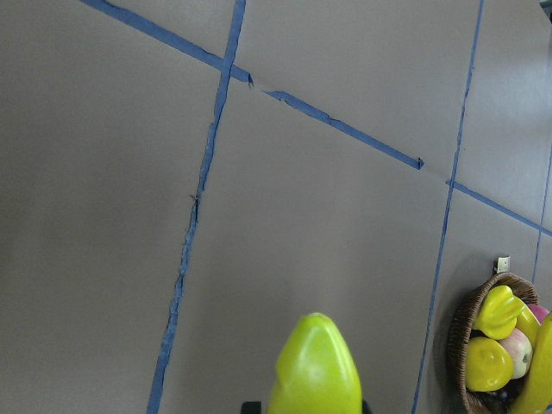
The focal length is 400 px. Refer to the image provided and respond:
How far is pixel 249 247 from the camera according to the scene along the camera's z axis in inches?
14.01

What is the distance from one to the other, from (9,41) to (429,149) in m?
0.472

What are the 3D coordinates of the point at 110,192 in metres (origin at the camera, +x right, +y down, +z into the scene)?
(-0.114, -0.011, 0.276)

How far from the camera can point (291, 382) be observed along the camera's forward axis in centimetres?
12.0

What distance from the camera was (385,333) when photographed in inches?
19.70

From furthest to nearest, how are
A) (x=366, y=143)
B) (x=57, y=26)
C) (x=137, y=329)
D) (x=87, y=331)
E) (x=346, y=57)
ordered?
(x=366, y=143) → (x=346, y=57) → (x=137, y=329) → (x=87, y=331) → (x=57, y=26)

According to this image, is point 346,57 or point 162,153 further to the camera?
point 346,57

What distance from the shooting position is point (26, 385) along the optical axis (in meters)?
0.251

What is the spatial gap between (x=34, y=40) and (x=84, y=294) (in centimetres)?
16.3

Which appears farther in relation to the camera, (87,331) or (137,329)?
(137,329)

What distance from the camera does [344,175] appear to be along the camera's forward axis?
430 millimetres

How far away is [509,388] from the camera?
0.638 metres

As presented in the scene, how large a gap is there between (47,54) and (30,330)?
0.565 ft

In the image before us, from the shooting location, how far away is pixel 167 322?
12.24 inches

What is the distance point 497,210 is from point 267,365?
0.515 m

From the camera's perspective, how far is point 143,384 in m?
0.302

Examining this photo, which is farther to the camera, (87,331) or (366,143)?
(366,143)

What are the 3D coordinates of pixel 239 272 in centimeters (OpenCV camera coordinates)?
(-3.2, 5.5, 35.1)

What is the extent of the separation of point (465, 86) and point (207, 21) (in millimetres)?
429

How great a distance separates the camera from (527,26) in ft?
2.353

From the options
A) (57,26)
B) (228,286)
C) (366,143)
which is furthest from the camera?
(366,143)

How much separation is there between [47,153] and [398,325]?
1.453 feet

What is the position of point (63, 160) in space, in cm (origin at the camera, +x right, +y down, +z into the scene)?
(-13.6, -3.1, 25.6)
